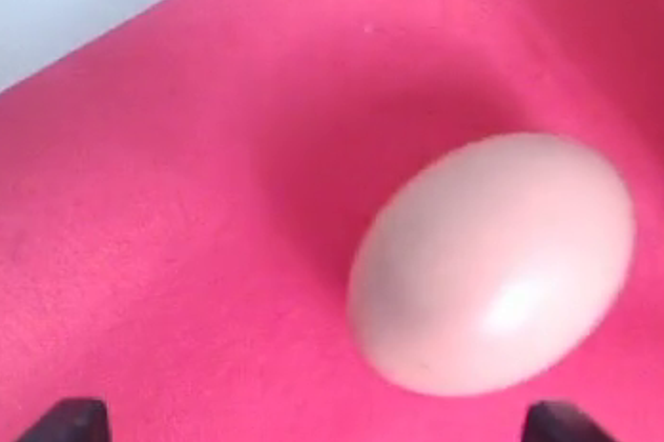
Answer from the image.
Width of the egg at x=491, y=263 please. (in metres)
0.058 metres
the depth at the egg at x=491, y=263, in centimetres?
16.5 centimetres
